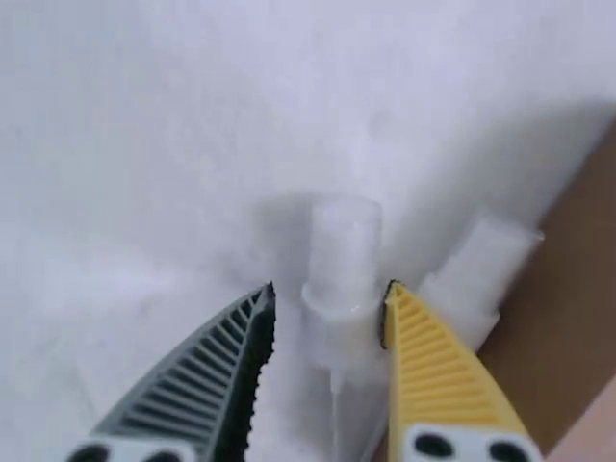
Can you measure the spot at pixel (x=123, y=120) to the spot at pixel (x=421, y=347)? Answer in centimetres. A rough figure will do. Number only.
10
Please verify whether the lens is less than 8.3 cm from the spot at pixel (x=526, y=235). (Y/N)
N
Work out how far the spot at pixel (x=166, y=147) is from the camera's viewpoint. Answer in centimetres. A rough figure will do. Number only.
12
